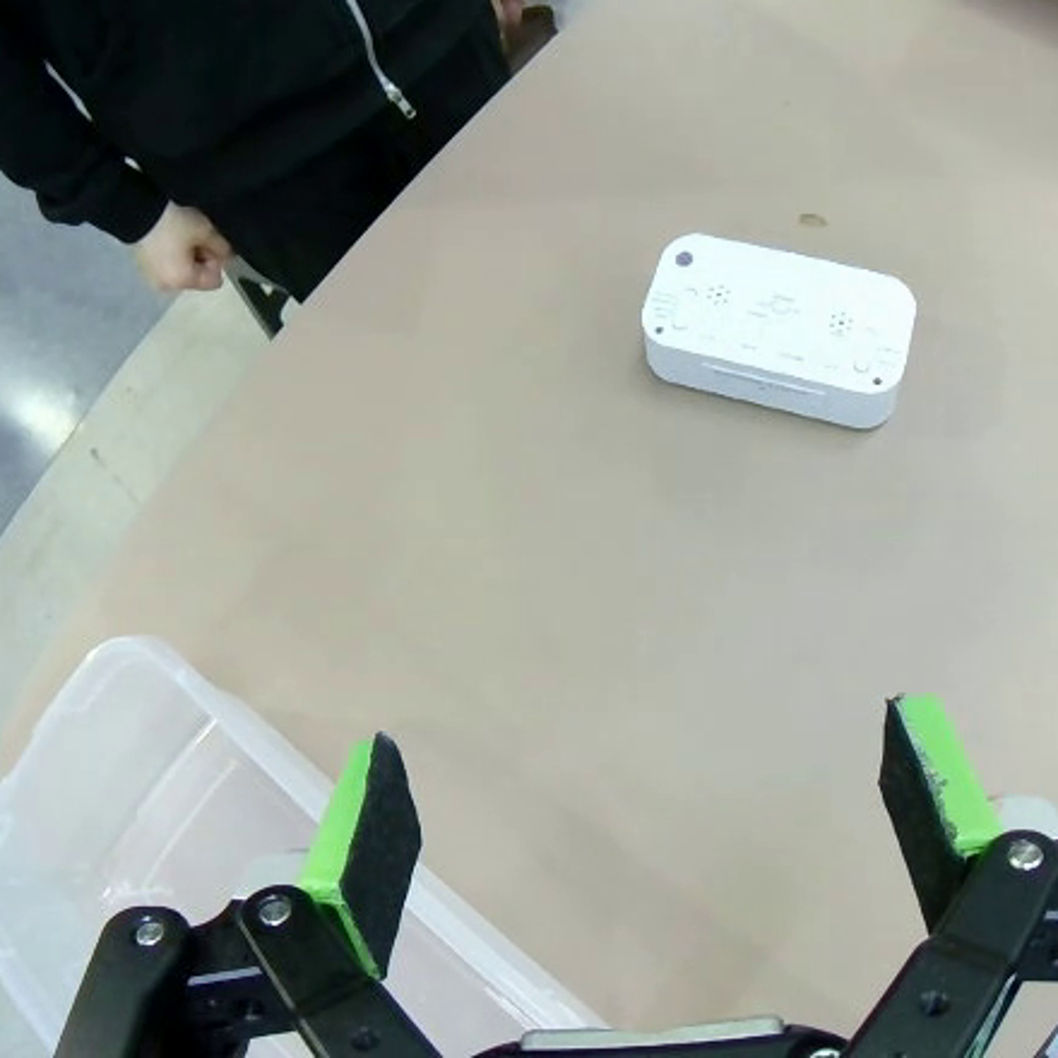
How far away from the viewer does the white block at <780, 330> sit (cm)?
That's 42.3 cm.
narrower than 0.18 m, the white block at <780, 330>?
Yes.
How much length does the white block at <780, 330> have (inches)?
5.4 in end to end.
